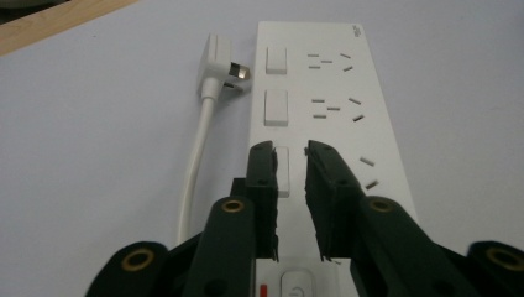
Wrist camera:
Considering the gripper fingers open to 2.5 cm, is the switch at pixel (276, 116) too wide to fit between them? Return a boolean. False
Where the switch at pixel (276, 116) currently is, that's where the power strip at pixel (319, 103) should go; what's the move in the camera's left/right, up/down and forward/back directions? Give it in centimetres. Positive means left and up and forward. [2.8, -1.0, -1.0]
